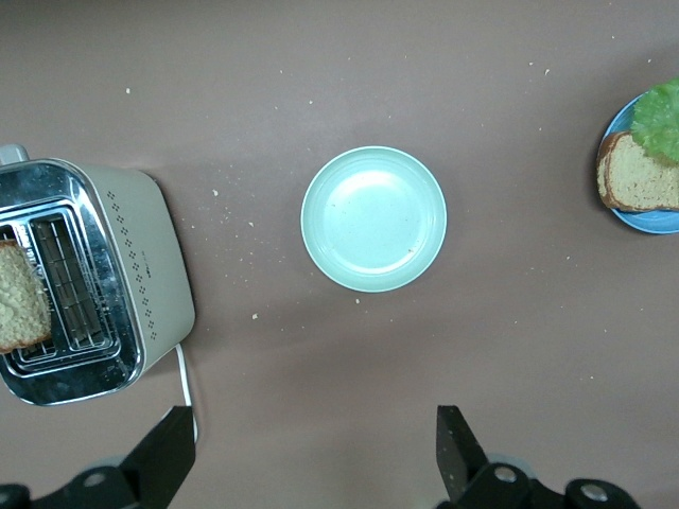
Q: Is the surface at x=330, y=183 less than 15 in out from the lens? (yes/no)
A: No.
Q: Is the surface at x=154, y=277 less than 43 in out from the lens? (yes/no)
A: Yes.
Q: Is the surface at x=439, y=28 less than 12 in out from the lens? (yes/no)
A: No.
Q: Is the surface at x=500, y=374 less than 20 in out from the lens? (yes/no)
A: No.
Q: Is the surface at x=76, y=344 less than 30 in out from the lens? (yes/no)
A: Yes.
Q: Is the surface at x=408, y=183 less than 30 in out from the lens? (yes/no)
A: Yes.
